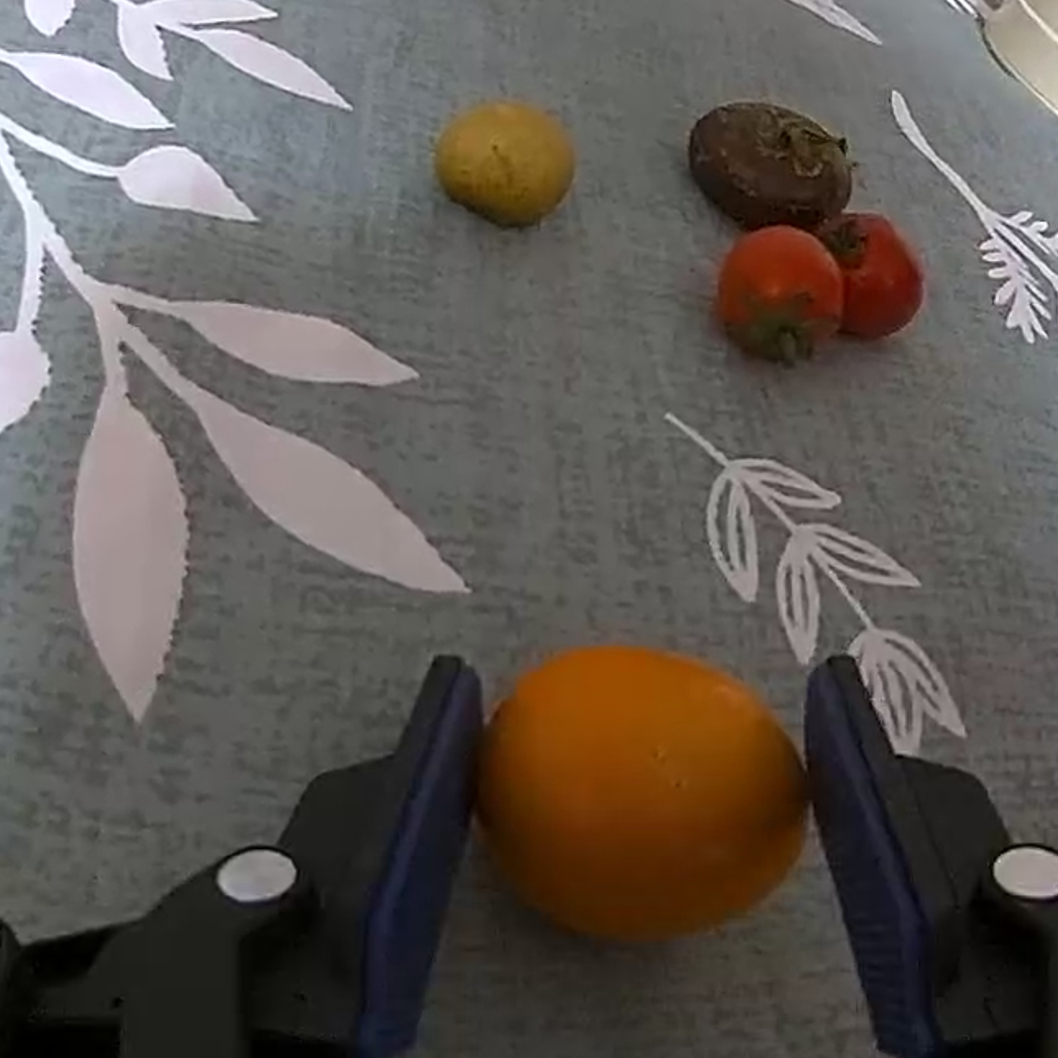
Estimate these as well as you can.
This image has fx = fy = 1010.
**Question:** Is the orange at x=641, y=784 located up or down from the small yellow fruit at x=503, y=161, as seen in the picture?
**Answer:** down

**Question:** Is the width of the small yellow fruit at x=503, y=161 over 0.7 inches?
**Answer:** yes

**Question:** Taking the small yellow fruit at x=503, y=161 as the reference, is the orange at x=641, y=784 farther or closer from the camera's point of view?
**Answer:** closer

